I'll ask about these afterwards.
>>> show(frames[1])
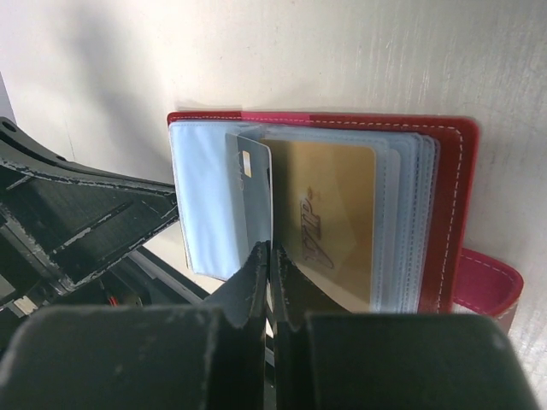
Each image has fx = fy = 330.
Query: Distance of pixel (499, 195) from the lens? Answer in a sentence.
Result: The depth at pixel (499, 195) is 109 mm.
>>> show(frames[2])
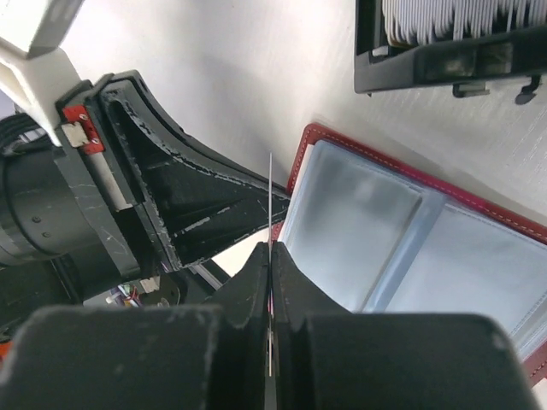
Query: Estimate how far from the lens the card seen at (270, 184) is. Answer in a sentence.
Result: The z-distance from the camera to the card seen at (270, 184) is 201 mm.
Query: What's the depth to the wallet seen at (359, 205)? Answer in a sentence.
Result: The z-distance from the camera to the wallet seen at (359, 205) is 190 mm.
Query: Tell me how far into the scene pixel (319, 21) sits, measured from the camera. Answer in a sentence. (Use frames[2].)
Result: Pixel (319, 21) appears at a camera distance of 176 mm.
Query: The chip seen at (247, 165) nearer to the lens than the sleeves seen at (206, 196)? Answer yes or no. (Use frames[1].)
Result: Yes
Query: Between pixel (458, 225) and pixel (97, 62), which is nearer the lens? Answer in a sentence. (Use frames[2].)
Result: The nearer to the camera, of pixel (97, 62) and pixel (458, 225), is pixel (458, 225).
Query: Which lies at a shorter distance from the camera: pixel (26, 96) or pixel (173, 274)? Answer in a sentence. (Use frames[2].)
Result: Looking at pixel (26, 96) and pixel (173, 274), what sits nearer the lens is pixel (26, 96).
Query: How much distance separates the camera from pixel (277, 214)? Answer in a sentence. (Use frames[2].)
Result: The distance between the lens and pixel (277, 214) is 205 mm.
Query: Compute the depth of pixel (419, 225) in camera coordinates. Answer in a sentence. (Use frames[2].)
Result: Along the camera's viewing axis, pixel (419, 225) is 171 mm out.
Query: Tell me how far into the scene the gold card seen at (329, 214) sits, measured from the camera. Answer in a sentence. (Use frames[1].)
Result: Seen from the camera, the gold card seen at (329, 214) lies at a depth of 134 mm.
